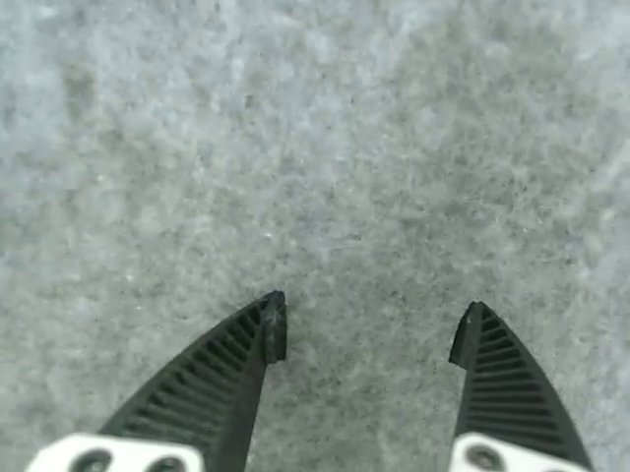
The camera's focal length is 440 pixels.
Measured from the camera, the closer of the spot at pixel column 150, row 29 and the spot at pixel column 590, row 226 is the spot at pixel column 150, row 29.
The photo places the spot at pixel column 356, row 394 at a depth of 121 millimetres.
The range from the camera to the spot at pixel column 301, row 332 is 118 millimetres.
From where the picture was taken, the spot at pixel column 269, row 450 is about 118 millimetres away.
